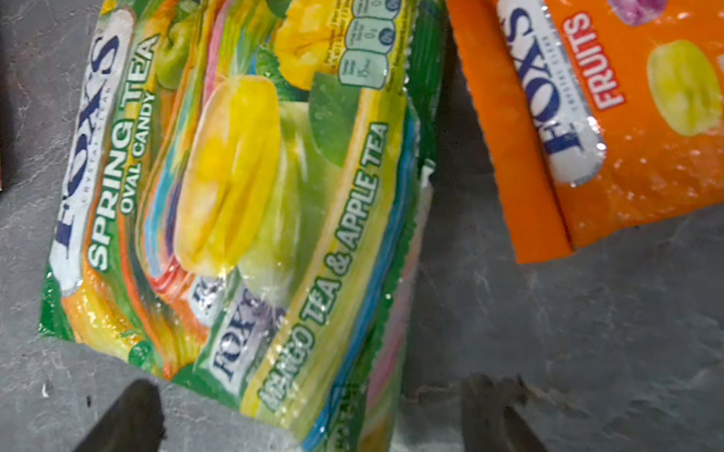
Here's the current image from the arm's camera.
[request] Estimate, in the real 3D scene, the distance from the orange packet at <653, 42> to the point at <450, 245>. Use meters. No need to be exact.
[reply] 0.06 meters
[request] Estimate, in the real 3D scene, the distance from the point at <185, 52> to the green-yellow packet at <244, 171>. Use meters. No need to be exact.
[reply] 0.04 meters
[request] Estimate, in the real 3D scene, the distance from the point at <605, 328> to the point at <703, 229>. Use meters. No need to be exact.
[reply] 0.03 meters
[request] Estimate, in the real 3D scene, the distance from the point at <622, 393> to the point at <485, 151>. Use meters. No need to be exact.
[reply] 0.06 meters
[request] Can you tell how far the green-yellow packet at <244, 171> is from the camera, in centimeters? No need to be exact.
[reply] 13 centimeters
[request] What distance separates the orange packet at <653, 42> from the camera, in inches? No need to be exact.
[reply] 4 inches
